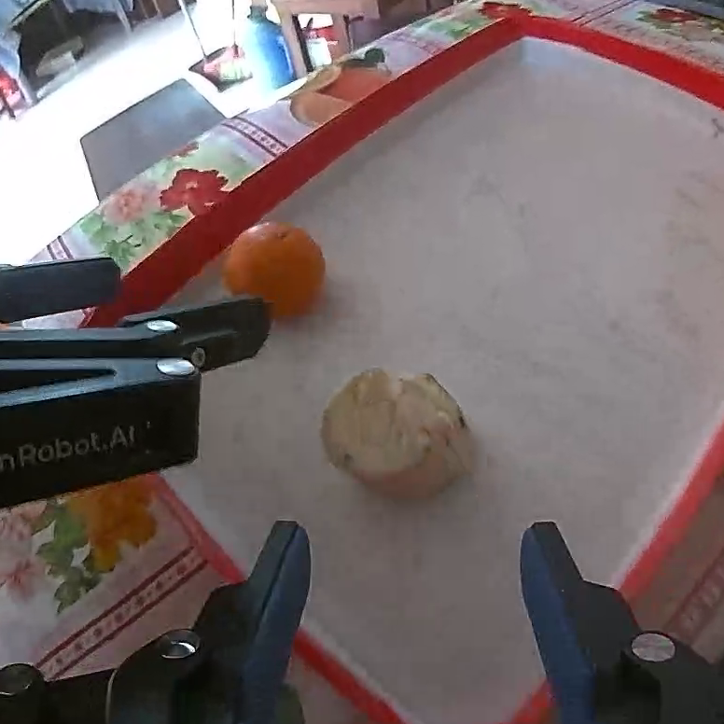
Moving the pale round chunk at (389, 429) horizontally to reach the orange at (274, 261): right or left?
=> left
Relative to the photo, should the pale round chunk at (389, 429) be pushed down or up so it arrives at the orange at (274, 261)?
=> up
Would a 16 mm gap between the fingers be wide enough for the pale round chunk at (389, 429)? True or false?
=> false
